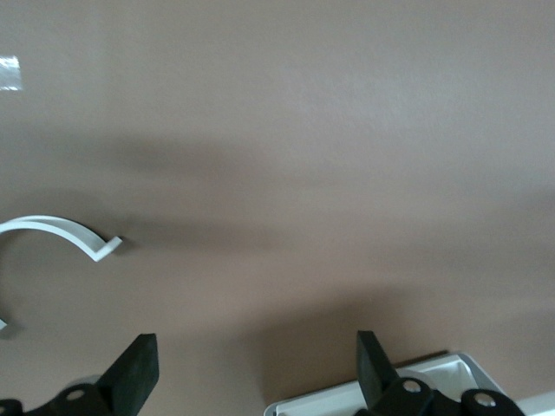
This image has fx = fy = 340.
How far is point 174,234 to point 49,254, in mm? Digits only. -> 140
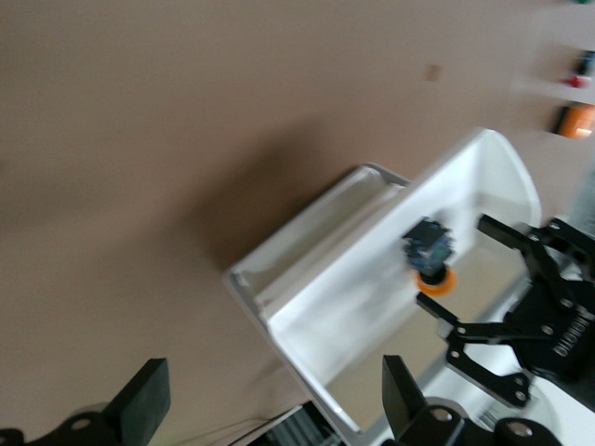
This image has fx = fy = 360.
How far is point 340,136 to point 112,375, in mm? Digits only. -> 451
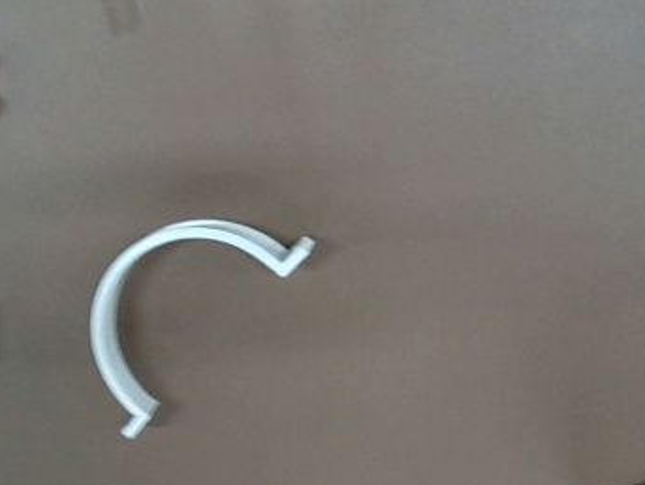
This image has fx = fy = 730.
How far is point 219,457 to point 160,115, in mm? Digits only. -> 256
